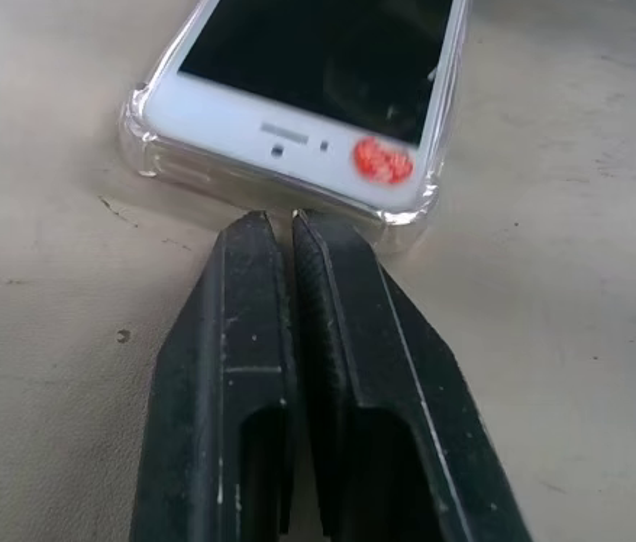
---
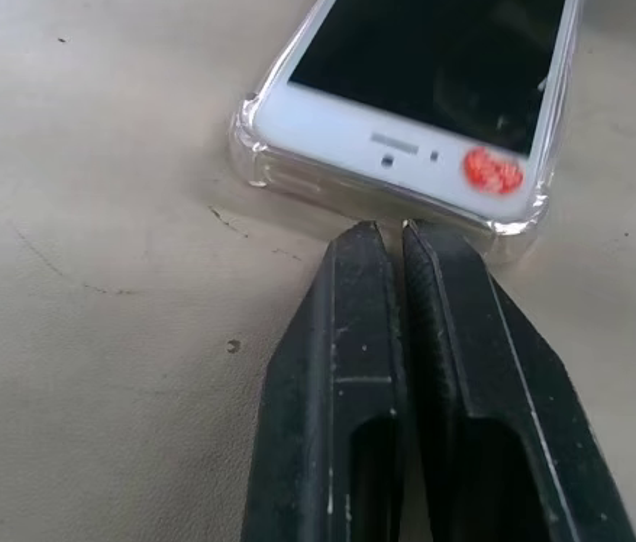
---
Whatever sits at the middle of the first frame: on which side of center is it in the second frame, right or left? Right
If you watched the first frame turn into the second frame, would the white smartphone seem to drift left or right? Right
